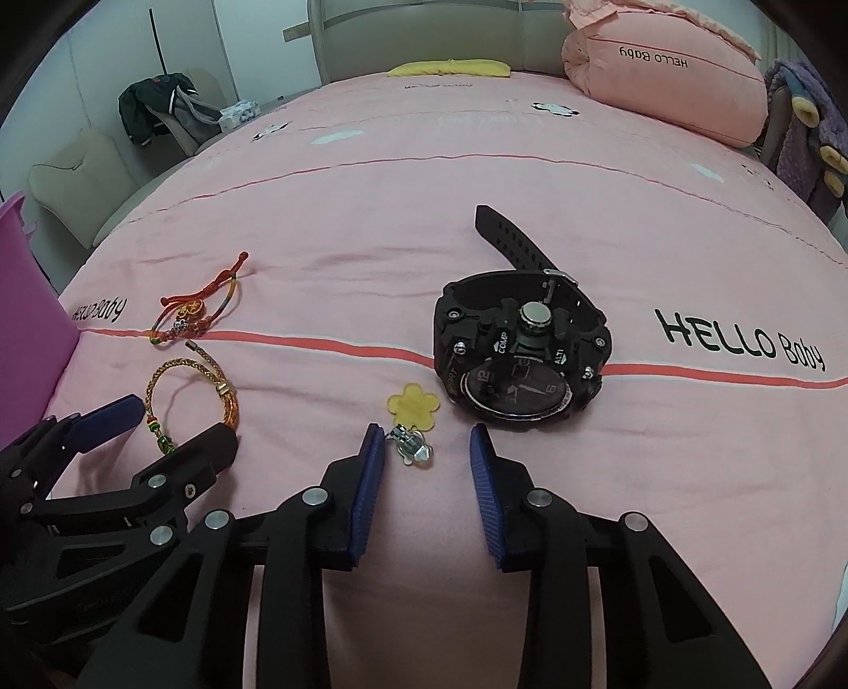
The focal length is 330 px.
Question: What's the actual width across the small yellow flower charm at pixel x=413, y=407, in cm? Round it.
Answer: 2 cm.

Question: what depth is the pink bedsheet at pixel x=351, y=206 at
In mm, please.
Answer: 228 mm.

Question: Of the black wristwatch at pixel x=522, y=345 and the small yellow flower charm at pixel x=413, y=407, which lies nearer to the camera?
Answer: The black wristwatch.

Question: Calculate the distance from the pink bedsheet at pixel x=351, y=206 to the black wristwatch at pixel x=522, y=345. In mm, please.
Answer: 198 mm.

